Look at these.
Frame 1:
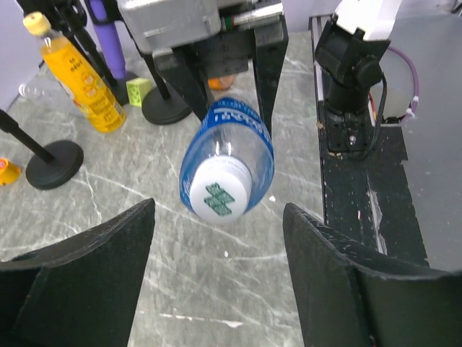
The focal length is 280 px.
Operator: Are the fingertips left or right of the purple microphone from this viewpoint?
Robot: right
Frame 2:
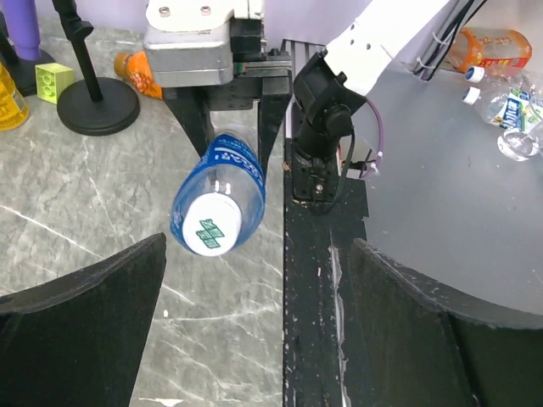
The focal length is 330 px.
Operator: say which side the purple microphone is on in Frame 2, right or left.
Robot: left
